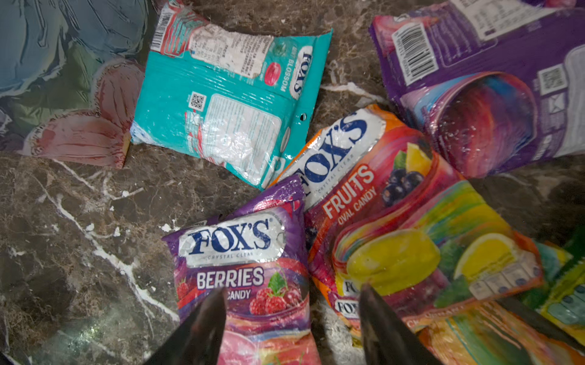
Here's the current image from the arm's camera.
in the photo, does the fruit-print packet seen at (403, 228) have to go down or up to get to the teal packet seen at (226, 105)? Return JSON.
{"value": "up"}
If the teal packet seen at (226, 105) were picked up and set down at the fruit-print packet seen at (403, 228), which way would it have moved across the image: left or right? Return JSON.
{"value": "right"}
moving the gripper 70 millimeters forward: do the fingertips end up short of the fruit-print packet seen at (403, 228)? Return JSON.
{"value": false}
